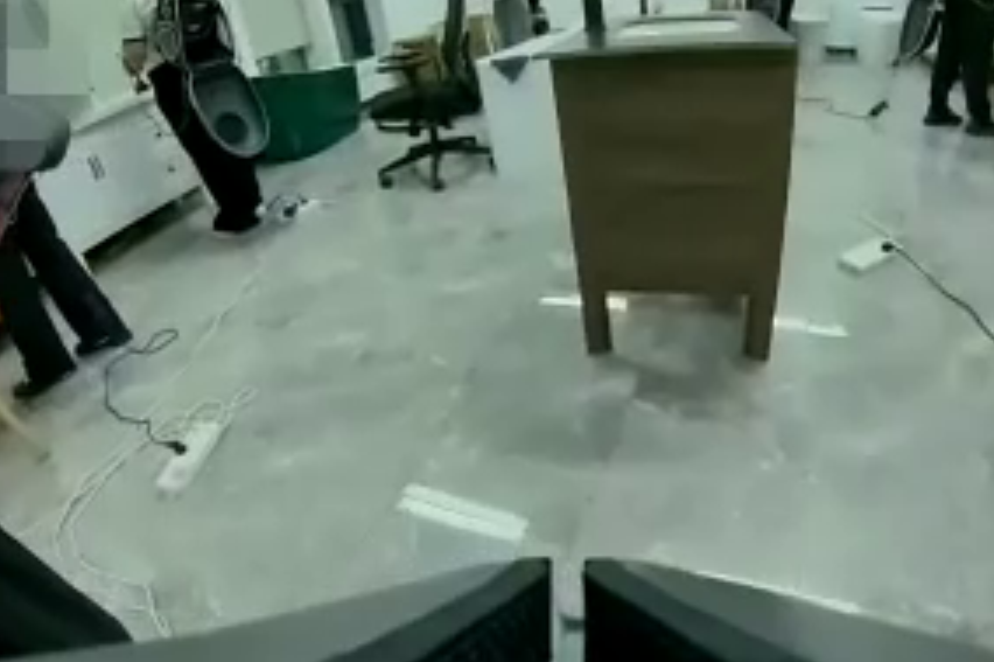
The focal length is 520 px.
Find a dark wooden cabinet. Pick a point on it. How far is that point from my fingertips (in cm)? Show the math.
Where the fingertips would meet: pixel (537, 550), depth: about 10.7 cm
Dark wooden cabinet: pixel (673, 169), depth: about 103.0 cm
Forward = object depth - fingertip depth = 103.0 - 10.7 = 92.3 cm
Right of the fingertips: about 21.5 cm
Down from the fingertips: about -31.9 cm
Distance = sqrt(forward^2 + right^2 + down^2) = sqrt(92.3^2 + 21.5^2 + (-31.9)^2) = 100.0 cm
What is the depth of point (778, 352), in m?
1.271
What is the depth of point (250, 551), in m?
0.936
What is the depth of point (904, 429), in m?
1.018
